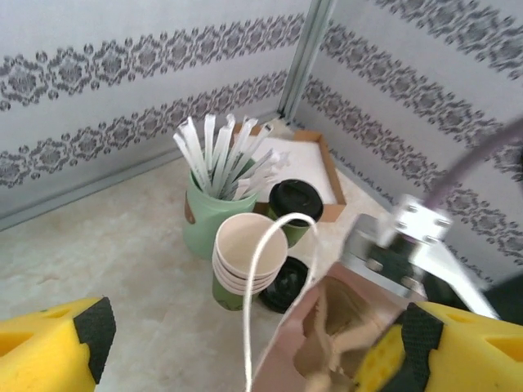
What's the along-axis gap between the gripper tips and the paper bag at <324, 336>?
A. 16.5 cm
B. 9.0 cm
B
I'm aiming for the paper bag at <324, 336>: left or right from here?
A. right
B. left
A
